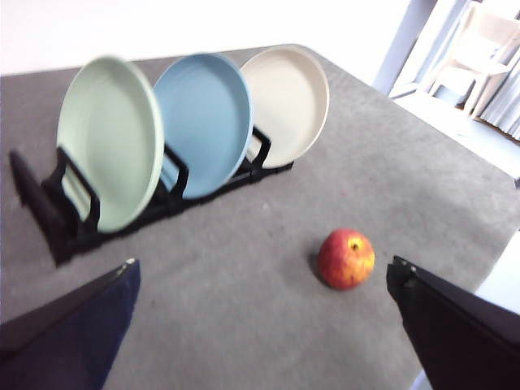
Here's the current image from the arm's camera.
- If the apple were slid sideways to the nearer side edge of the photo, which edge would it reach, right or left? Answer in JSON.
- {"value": "right"}
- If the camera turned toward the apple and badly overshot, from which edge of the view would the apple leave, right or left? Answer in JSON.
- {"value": "left"}
